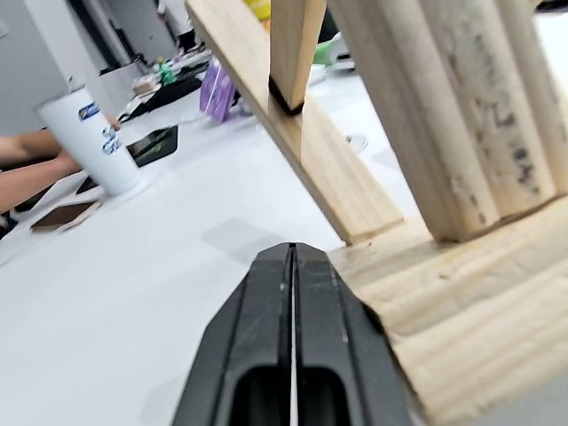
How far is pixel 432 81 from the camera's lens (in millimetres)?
73

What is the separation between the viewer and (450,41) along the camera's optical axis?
0.070 metres

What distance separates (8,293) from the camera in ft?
1.113

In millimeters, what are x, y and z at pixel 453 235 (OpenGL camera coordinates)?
(49, -1, -81)

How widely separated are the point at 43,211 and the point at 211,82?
1.458 ft

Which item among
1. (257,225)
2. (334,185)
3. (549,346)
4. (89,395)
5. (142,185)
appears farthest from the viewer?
(142,185)

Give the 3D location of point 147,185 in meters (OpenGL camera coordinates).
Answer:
(-0.257, 0.085, -0.487)

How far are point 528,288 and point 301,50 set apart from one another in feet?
0.357

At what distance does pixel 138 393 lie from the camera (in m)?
0.182

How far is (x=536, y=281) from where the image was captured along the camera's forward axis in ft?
0.199

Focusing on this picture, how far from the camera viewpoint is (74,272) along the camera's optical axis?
329 mm

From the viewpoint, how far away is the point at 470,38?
7.0 cm

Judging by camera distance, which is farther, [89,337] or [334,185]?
[89,337]

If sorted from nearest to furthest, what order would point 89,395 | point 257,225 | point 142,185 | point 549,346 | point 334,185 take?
1. point 549,346
2. point 334,185
3. point 89,395
4. point 257,225
5. point 142,185

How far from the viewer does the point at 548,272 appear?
0.062 metres

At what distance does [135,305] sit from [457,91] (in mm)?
280

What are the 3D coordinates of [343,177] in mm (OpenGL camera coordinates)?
(28, 28, -141)

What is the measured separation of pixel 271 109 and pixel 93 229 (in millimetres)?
394

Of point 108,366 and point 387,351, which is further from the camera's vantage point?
point 108,366

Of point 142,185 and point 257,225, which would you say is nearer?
point 257,225

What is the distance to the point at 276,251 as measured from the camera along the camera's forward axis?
0.292 feet

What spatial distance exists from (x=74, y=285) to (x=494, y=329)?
0.384 meters

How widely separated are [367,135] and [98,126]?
44.2cm
